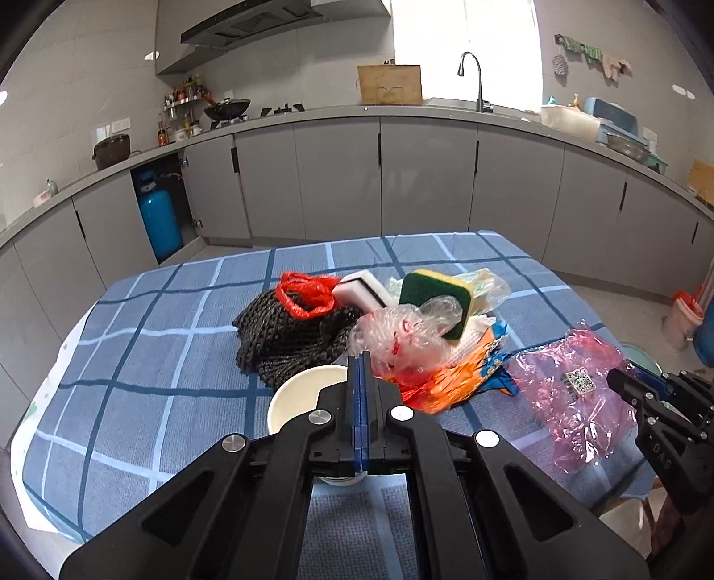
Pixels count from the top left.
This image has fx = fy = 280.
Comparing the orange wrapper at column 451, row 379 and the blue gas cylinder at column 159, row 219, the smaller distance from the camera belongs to the orange wrapper.
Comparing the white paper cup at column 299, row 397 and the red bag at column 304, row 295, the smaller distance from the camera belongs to the white paper cup.
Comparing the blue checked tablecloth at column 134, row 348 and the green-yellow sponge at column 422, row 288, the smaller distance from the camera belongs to the green-yellow sponge.
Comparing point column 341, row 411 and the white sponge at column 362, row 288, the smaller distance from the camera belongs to point column 341, row 411.
